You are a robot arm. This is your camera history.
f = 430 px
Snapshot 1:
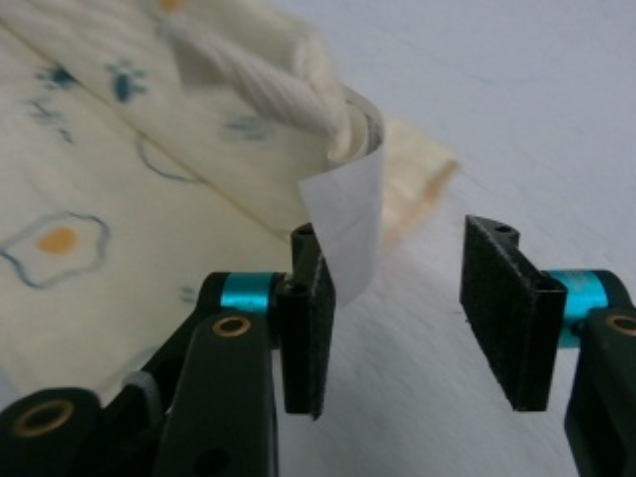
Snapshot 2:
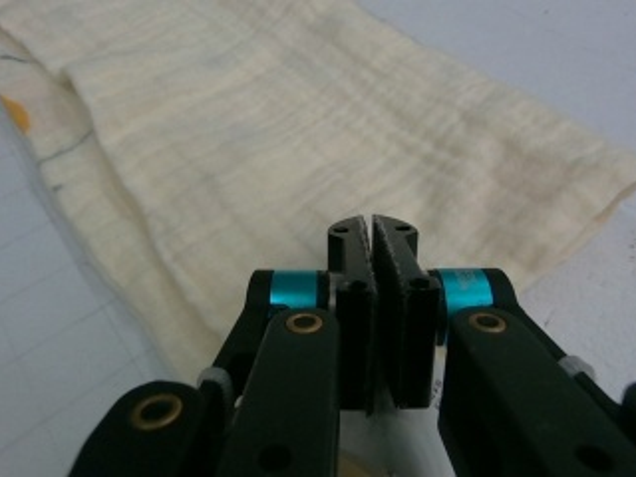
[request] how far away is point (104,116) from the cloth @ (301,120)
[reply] It comes to 3.1 inches.
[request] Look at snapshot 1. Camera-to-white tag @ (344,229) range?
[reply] About 3.7 inches.
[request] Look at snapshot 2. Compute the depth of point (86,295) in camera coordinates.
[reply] Around 5.0 inches.
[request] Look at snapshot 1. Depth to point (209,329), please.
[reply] Around 2.7 inches.
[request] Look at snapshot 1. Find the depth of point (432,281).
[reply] Maybe 5.6 inches.
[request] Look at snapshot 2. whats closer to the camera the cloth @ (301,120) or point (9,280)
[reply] Point (9,280) sits closer.
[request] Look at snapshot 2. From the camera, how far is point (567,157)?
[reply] It's about 6.2 inches away.
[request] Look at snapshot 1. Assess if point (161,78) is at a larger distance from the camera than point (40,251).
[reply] yes
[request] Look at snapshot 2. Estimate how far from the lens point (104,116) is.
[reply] Its depth is about 6.8 inches.
